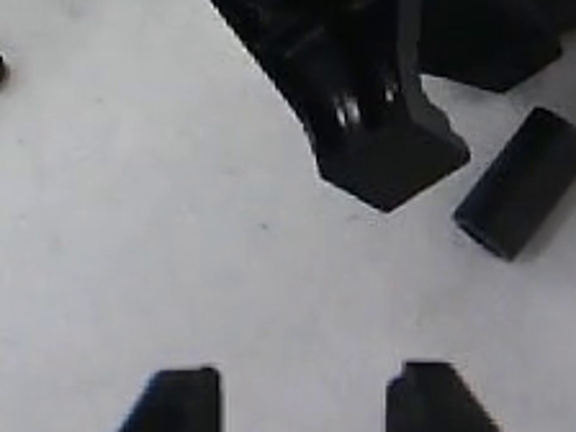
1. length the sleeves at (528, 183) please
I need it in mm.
close to 36 mm
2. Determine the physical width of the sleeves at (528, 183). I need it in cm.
About 2 cm, judging by the image.
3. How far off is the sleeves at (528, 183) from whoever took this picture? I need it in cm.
Depth: 29 cm.
